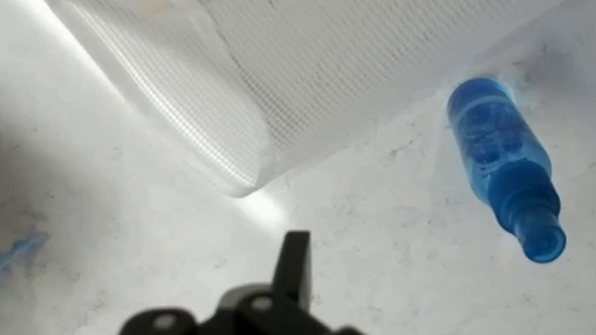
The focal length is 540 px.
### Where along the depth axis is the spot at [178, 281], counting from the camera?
~34.6 cm.

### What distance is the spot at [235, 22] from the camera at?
~27.0 cm.

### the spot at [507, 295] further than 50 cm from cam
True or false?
False.

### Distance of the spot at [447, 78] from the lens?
~26.9 cm.

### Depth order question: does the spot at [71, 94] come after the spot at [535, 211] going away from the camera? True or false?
True.

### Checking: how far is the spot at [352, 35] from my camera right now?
~26.5 cm.

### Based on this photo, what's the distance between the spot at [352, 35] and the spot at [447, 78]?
~5.2 cm.

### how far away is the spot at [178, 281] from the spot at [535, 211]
~23.7 cm.

